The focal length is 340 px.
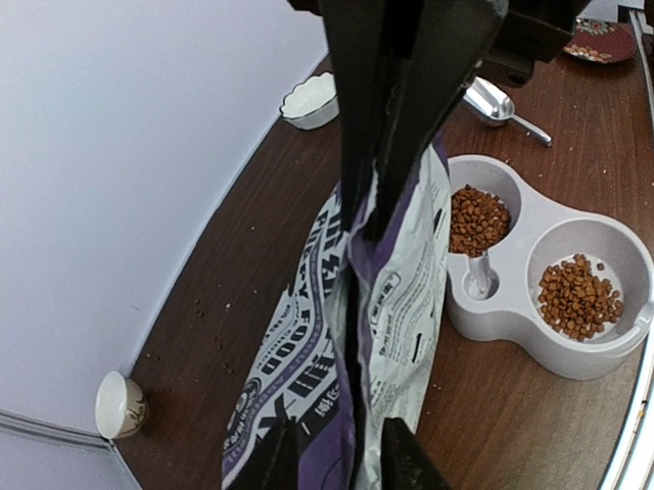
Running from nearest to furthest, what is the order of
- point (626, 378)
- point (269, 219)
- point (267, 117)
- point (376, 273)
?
point (376, 273), point (626, 378), point (269, 219), point (267, 117)

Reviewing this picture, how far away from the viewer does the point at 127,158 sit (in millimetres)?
514

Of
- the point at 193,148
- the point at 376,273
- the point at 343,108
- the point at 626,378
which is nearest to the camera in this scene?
the point at 343,108

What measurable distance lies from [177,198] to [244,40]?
0.370 m

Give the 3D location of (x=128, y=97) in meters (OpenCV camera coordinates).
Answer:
(-0.364, -0.277, 0.484)

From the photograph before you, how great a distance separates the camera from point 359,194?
0.099m

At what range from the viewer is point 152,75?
0.505 metres

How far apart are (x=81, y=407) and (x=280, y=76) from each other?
84.0 cm

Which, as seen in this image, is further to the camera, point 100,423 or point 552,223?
point 100,423

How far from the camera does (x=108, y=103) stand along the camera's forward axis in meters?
0.459

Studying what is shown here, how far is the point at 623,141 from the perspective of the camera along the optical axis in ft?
1.060

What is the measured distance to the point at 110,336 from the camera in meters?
0.548

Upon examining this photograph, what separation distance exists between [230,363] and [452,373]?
30.1cm

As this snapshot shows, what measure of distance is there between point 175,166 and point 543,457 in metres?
0.703

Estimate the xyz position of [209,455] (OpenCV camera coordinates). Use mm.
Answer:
(-174, 276, 398)

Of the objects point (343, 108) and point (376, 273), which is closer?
point (343, 108)

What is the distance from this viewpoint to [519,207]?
31.7 cm

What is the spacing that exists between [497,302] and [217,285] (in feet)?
1.410

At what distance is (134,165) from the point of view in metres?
0.528

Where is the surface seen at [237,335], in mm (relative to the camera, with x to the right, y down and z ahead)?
(-142, 115, 474)

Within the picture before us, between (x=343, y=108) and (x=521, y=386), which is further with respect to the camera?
(x=521, y=386)

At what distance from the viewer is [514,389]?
28.2cm
